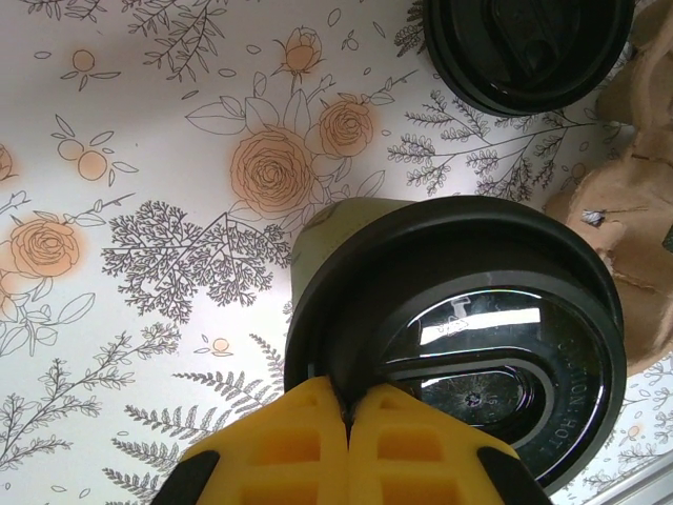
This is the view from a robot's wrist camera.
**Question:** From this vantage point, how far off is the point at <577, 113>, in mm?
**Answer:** That's 225 mm.

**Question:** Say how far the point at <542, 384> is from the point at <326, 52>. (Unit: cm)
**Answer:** That's roughly 16.3 cm.

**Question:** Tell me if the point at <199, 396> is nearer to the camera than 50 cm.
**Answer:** Yep.

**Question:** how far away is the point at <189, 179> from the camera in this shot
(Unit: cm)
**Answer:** The camera is 18.8 cm from the point at <189, 179>.

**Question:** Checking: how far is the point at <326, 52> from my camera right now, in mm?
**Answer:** I'd estimate 188 mm.

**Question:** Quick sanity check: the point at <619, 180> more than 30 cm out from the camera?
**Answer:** Nope.

